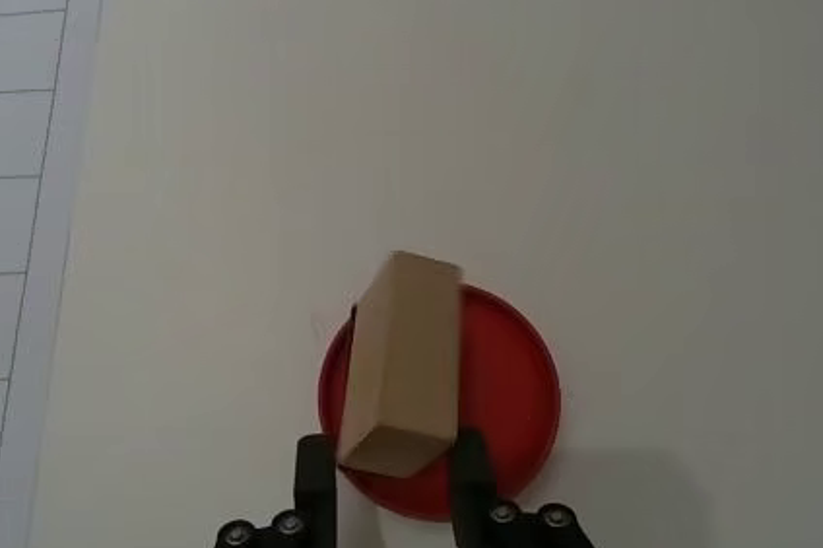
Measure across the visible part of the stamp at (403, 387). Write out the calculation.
Physical size ≈ 5.1 cm
Edge pixels: (392, 476), (420, 256)
Apparent size = √((420 - 392)² + (476 - 256)²) = 222 px
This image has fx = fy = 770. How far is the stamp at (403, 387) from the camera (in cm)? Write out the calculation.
Distance from the camera = focal length · physical size / apparent size = 770 · 5.1 / 222 = 17.7 cm
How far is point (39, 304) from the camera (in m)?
0.226
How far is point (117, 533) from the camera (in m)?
0.202
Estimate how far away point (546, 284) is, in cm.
21.7
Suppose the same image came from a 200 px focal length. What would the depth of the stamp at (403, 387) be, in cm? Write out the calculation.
Distance from the camera = focal length · physical size / apparent size = 200 · 5.1 / 222 = 4.6 cm
